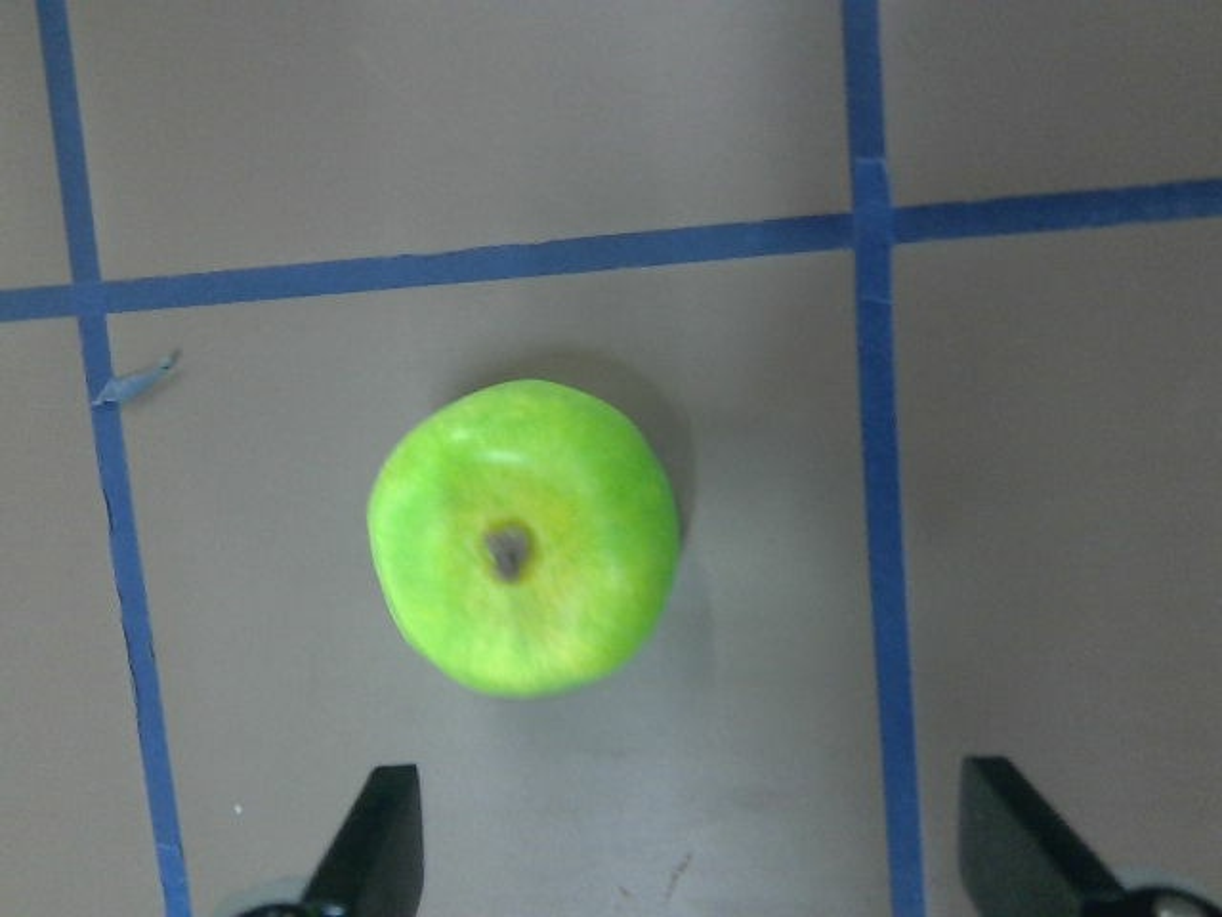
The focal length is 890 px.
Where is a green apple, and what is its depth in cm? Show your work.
Pixel: (524, 520)
Opposite edges: (473, 392), (579, 685)
Size in the image = √((579 - 473)² + (685 - 392)²) = 312 px
True size ≈ 8.0 cm
Distance from the camera = focal length · true size / size in the image = 890 · 8.0 / 312 = 22.8 cm
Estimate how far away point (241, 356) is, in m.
0.25
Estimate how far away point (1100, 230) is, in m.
0.22
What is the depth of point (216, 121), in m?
0.24
